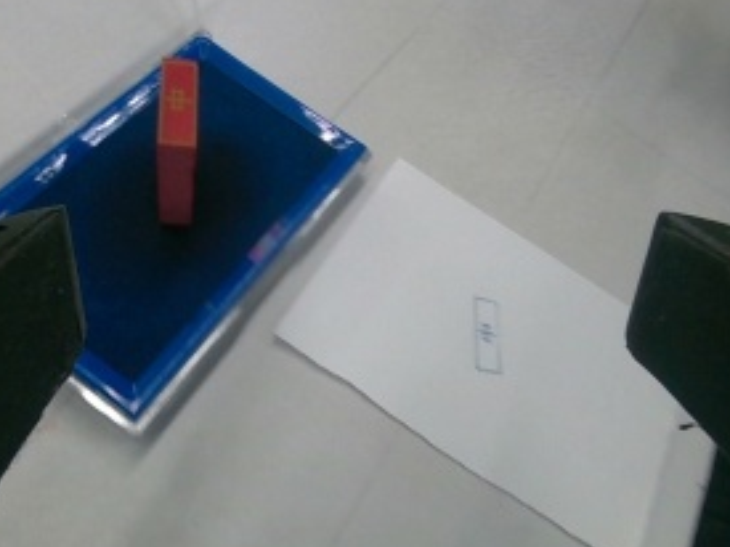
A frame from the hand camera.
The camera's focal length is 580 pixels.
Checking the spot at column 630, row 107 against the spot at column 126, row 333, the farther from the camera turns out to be the spot at column 630, row 107.
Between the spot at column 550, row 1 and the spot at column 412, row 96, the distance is 133 mm.
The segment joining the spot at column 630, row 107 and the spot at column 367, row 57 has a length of 145 mm.
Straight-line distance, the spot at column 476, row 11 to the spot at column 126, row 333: 253 mm.
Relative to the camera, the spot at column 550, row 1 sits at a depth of 342 mm.
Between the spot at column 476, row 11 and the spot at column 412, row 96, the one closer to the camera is the spot at column 412, row 96.
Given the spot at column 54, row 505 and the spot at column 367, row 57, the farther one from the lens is the spot at column 367, row 57.
